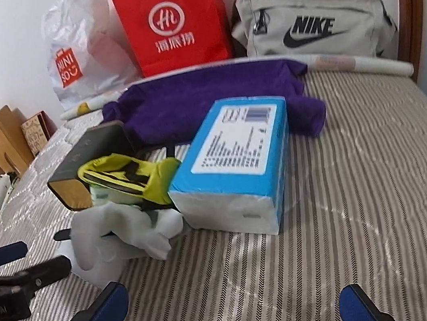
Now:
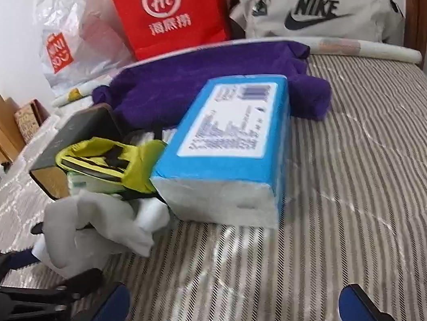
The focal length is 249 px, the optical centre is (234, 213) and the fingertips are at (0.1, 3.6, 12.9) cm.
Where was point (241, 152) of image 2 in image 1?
[246, 169]
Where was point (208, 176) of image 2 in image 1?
[218, 190]
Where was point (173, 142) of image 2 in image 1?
[186, 160]
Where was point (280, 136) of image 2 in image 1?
[280, 154]
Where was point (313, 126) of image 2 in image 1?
[309, 142]
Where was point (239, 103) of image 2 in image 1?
[243, 124]
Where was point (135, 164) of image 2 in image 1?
[154, 179]
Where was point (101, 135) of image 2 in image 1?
[119, 152]
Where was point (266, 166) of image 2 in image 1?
[268, 182]
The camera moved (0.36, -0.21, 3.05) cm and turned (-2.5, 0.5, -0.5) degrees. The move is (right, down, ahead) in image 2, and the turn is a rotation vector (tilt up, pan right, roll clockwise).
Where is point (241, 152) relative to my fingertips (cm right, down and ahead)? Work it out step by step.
Match in image 1: (246, 169)
Lens distortion: small
Without the rotation = (246, 169) rotated by (2.5, -0.5, 0.5) degrees = (244, 158)
Disparity in y = 158 - 152 = 6 px, too small to triangulate
Depth ~ 16.6 cm
Right of the camera = (x - centre x) * depth / focal length = (241 - 234) * 16.6 / 249 = 0.5 cm
Down from the camera = (y - centre y) * depth / focal length = (152 - 213) * 16.6 / 249 = -4.1 cm
From the fingertips = (right, down, depth) - fingertips = (0.5, -4.1, 16.6) - (0.1, 3.6, 12.9) = (0.4, -7.7, 3.7) cm
Is that point where the fingertips would close? no
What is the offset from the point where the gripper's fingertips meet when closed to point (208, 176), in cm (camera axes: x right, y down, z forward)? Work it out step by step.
Match in image 1: (218, 190)
Lens distortion: small
Without the rotation = (218, 190) rotated by (2.5, -0.5, 0.5) degrees = (216, 179)
Disparity in x = 216 - 208 = 8 px, too small to triangulate
Depth ~ 15.9 cm
Right of the camera = (x - centre x) * depth / focal length = (208 - 234) * 15.9 / 249 = -1.7 cm
Down from the camera = (y - centre y) * depth / focal length = (176 - 213) * 15.9 / 249 = -2.4 cm
From the fingertips = (right, down, depth) - fingertips = (-1.7, -2.4, 15.9) - (0.1, 3.6, 12.9) = (-1.8, -6.0, 3.0) cm
Is that point where the fingertips would close? no
